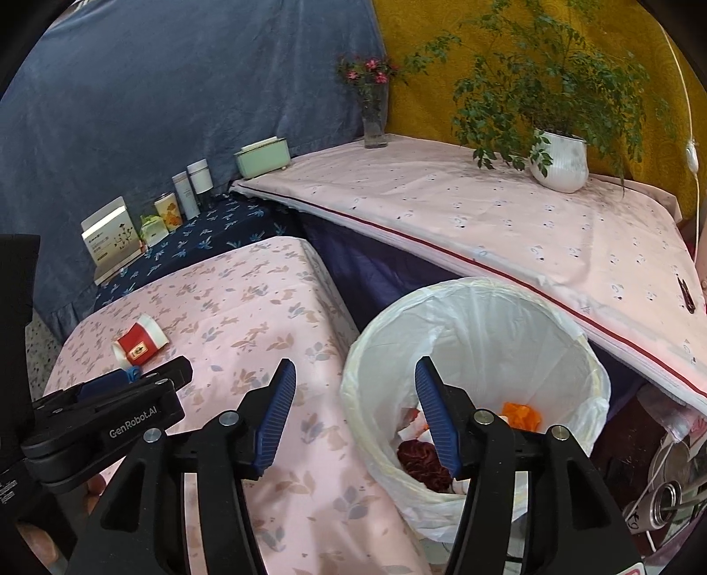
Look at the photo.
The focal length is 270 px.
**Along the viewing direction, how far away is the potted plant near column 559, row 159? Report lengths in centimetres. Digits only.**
41.5

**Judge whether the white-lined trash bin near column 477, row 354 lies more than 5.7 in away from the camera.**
yes

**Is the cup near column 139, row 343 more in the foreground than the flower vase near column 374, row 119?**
yes

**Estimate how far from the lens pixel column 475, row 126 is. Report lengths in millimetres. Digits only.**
505

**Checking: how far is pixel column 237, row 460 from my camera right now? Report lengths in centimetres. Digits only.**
6.2

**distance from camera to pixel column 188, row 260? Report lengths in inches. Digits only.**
25.5

